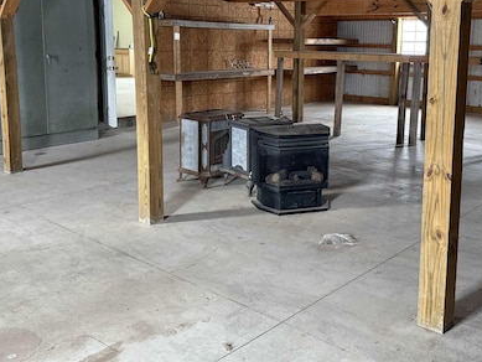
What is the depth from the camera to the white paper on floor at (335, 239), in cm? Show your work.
Opposite edges: (319, 240), (357, 240)
Physical size parallel to the image plane ≈ 27.1 cm
Apparent size = 357 - 319 = 38 px
Focal length ≈ 530 px
Distance from the camera = focal length · physical size / apparent size = 530 · 27.1 / 38 = 378.0 cm
